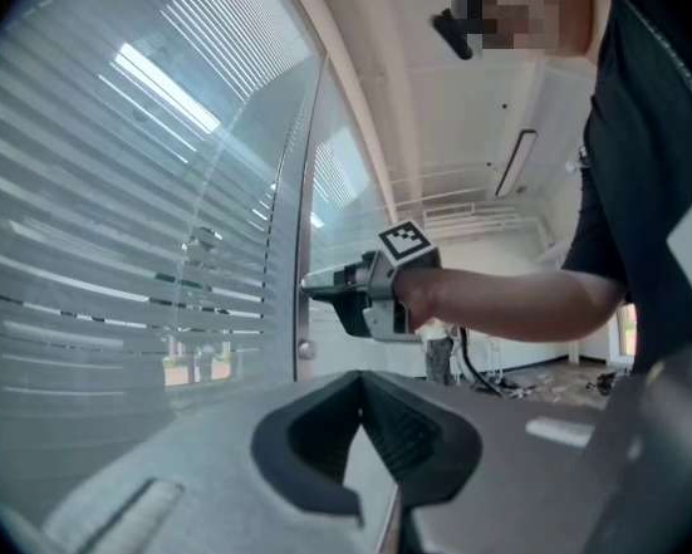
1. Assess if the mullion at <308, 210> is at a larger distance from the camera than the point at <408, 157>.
no
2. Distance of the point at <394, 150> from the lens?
220.1 centimeters or so.
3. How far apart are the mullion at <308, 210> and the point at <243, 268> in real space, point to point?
roughly 16.2 centimeters
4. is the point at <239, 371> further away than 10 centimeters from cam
yes
